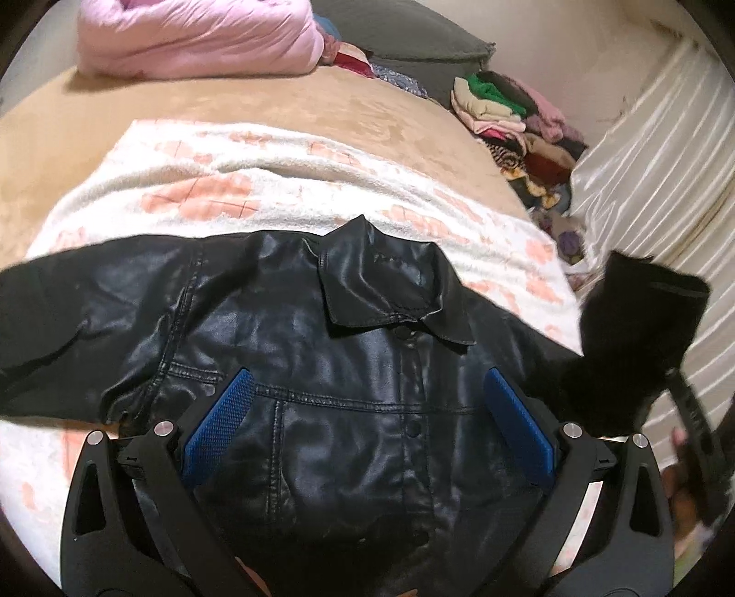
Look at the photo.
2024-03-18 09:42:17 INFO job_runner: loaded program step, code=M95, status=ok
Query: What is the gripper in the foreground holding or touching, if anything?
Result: Possibly the lower part of the garment.
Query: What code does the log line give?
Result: The log line gives the code M95.
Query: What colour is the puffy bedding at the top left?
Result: The puffy bedding at the top left is pink.
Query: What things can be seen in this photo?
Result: In view are a black leather-look jacket, a patterned white blanket, a rolled-up quilt, a grey cushion, a pile of folded clothes, a pale curtain and gripper fingers with blue pads.
Query: Distance of the black leather jacket located at column 294, row 331 from the lens?
Result: Roughly 23.5 centimeters.
